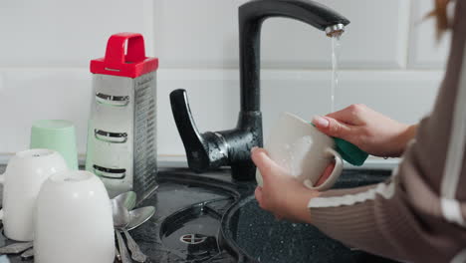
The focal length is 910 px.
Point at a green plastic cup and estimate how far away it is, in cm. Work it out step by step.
Position in the image: (56, 138)
Endpoints: (34, 123), (77, 154)
Size in the image = sqrt((77 - 34)^2 + (154 - 123)^2) = 53 px
True size ≈ 7.9 cm
Depth = focal length * true size / size in the image = 910 * 7.9 / 53 = 135.6 cm
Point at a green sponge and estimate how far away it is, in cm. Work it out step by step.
Position in the image: (349, 151)
Endpoints: (311, 124), (363, 161)
Size in the image = sqrt((363 - 311)^2 + (161 - 124)^2) = 64 px
True size ≈ 8.9 cm
Depth = focal length * true size / size in the image = 910 * 8.9 / 64 = 126.5 cm
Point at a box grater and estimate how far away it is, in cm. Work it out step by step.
Position in the image: (123, 117)
Endpoints: (123, 33), (123, 190)
Size in the image = 190 - 33 = 157 px
True size ≈ 23.2 cm
Depth = focal length * true size / size in the image = 910 * 23.2 / 157 = 134.5 cm
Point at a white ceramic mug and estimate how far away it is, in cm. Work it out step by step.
Position in the image: (303, 151)
Endpoints: (273, 129), (337, 178)
Size in the image = sqrt((337 - 273)^2 + (178 - 129)^2) = 81 px
True size ≈ 10.7 cm
Depth = focal length * true size / size in the image = 910 * 10.7 / 81 = 120.2 cm
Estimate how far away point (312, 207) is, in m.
1.07
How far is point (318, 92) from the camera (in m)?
1.54
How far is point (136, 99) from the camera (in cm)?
132.7
